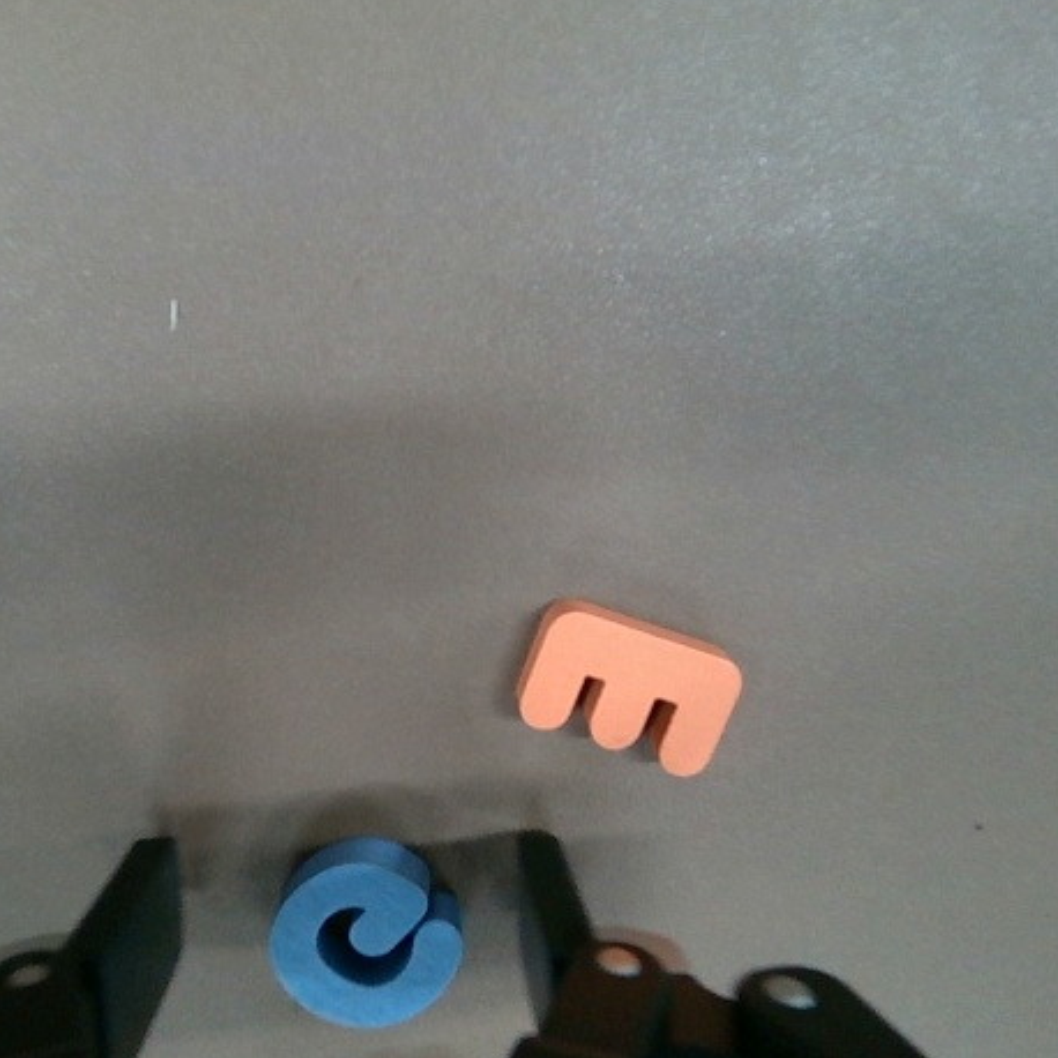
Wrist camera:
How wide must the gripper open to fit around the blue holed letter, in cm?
3.2 cm
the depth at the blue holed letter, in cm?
14.8 cm
